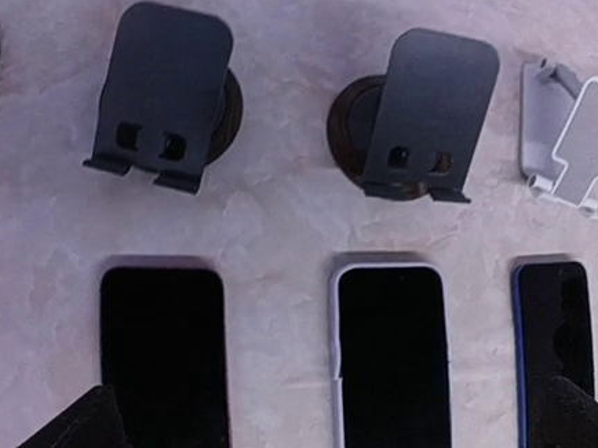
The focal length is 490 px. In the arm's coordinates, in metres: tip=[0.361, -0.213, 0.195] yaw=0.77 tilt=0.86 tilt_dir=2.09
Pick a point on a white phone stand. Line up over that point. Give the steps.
White phone stand: at (579, 128)
Where the gripper would land: (237, 378)
Offset right in the image: about 0.224 m
Offset up in the image: about 0.153 m
Image right, in the arm's axes = (cos(yaw), sin(yaw)) = (cos(0.77), sin(0.77)) = (0.718, 0.696)
Image up, in the arm's axes = (-sin(yaw), cos(yaw)) = (-0.696, 0.718)
Move = offset right * image right + offset up * image up = 0.224 * (0.718, 0.696) + 0.153 * (-0.696, 0.718) = (0.054, 0.266) m
New position = tip + move = (0.361, -0.213) + (0.054, 0.266) = (0.415, 0.053) m
Length of the move = sqrt(0.054^2 + 0.266^2) = 0.271 m
Lined up to begin with (within 0.02 m)? 0.271 >= 0.02, so no
